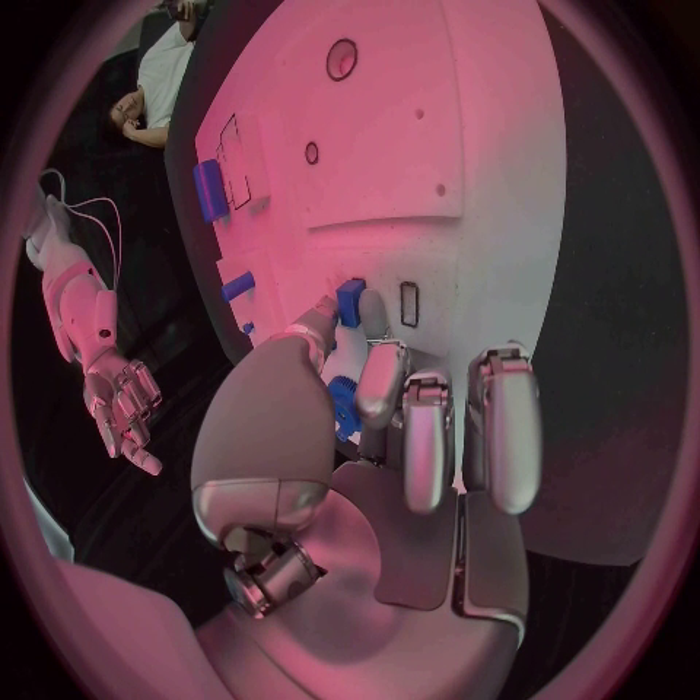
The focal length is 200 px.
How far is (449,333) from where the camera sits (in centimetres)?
11.3

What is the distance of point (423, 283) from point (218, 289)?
0.41 m

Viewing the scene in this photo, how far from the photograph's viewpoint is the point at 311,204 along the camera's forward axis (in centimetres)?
12.5

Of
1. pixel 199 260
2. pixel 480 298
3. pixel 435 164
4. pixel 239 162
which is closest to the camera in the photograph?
pixel 435 164

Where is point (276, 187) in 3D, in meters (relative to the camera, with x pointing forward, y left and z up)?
(0.144, 0.068, 0.114)

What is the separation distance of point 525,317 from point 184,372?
4.613 feet

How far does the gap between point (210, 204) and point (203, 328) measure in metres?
1.09

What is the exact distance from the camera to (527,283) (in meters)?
0.08

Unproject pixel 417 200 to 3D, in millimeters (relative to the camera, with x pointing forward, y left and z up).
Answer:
(88, -33, 61)

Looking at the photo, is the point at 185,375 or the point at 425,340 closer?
the point at 425,340

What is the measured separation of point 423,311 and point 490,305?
0.04 meters

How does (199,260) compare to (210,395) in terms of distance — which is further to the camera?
(210,395)

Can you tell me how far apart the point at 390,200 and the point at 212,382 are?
50.03 inches

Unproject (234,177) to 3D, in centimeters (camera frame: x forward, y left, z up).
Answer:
(14.5, 11.7, 13.5)

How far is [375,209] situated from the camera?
102 mm

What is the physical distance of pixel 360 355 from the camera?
0.18 m

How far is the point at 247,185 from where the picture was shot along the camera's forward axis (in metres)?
0.13

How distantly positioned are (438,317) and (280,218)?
0.487 ft

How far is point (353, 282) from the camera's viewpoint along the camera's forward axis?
0.421ft

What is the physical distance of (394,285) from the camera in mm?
118

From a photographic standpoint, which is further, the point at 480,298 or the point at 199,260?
the point at 199,260

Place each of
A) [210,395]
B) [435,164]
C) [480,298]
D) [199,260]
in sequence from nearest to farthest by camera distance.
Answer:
[435,164], [480,298], [199,260], [210,395]

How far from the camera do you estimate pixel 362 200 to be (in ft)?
0.34
